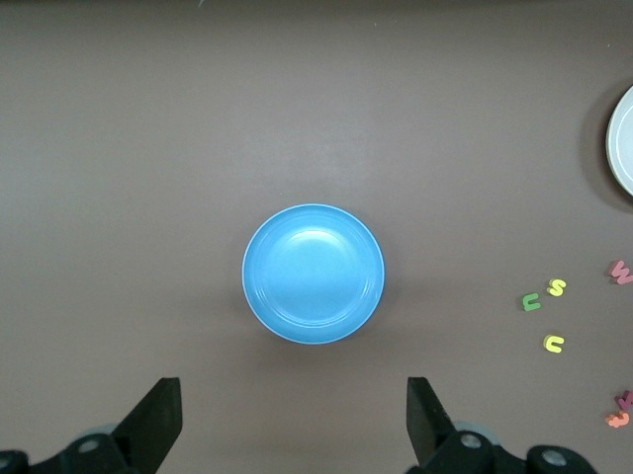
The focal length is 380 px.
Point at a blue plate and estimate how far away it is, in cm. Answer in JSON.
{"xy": [312, 273], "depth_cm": 55.0}
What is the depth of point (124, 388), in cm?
56.8
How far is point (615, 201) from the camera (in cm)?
54.9
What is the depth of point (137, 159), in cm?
54.5
